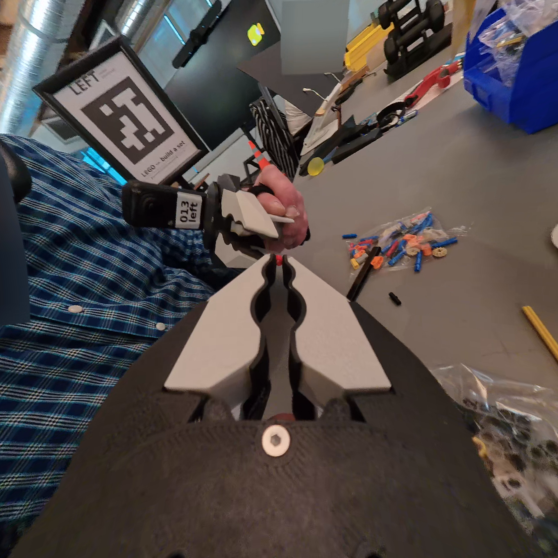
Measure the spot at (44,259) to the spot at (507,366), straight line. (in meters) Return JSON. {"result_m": 0.409}
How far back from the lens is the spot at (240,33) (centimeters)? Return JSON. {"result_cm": 276.3}
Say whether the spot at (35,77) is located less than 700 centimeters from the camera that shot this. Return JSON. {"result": true}
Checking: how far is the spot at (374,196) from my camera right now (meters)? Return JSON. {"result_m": 0.397}
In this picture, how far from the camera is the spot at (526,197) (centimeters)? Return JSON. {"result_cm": 22.8}
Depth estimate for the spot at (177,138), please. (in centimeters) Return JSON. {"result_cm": 68.7}
